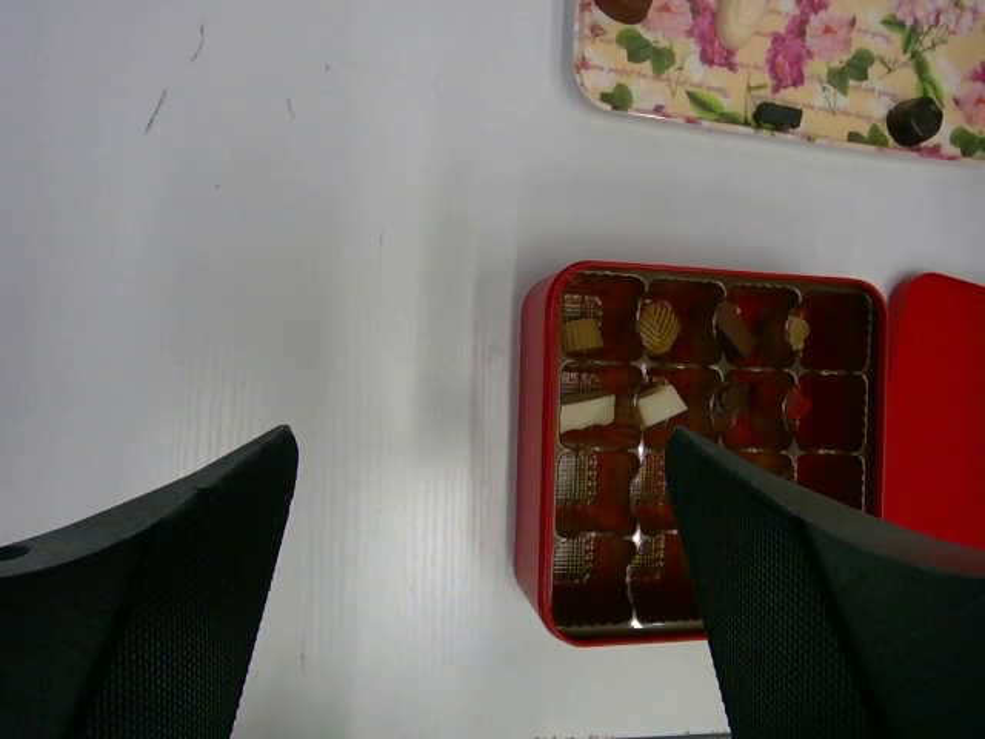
Query: Give me the fingertip distance to the pink floral tray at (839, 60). No need to be exact.
Result: 369 millimeters
Query: Give me the depth of the red lid. No need to be exact.
Result: 379 millimeters
Query: Is the tool tip left of the red lid? True or false?
Result: true
Query: Left/right offset of the red box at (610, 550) with respect to the end effector? No need to be exact.
Result: right: 67 millimeters
Query: Camera-to-red box range? No need to be exact.
Result: 328 millimeters
